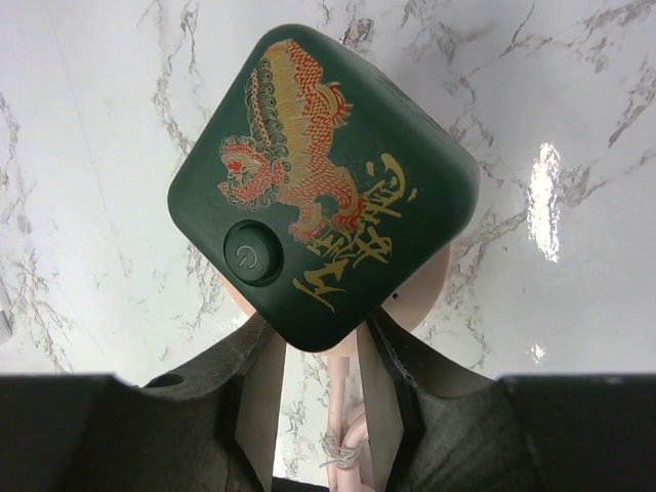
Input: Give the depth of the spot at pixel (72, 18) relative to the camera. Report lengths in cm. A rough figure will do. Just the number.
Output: 20
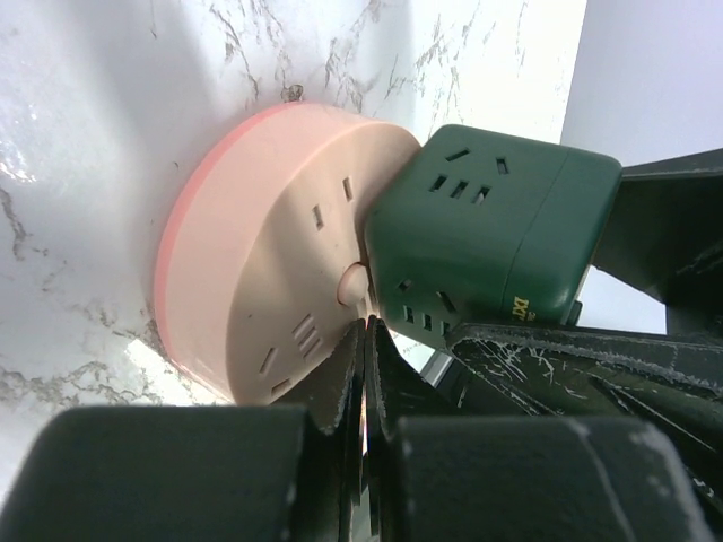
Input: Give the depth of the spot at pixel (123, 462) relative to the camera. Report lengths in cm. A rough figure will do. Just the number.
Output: 3
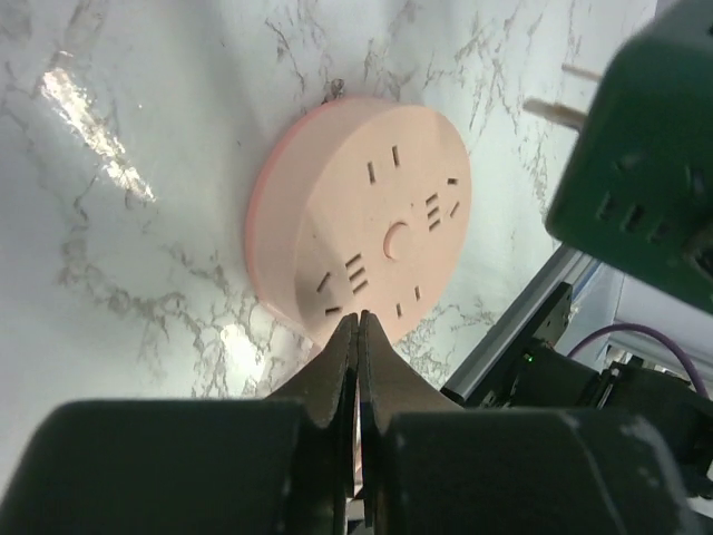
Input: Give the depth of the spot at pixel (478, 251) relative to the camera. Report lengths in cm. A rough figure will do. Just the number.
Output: 29
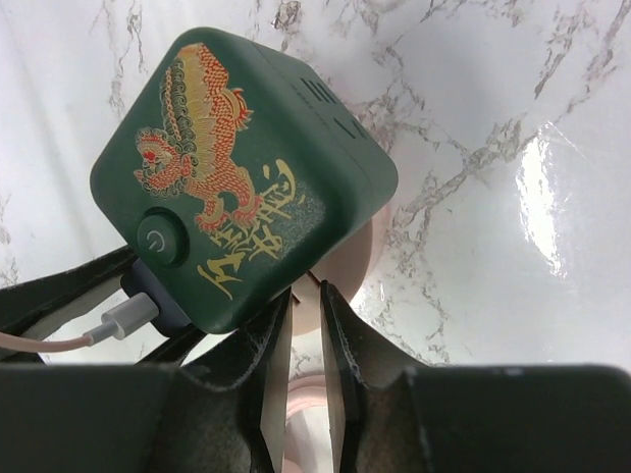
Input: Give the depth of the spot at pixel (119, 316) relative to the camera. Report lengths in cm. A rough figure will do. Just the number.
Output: 12
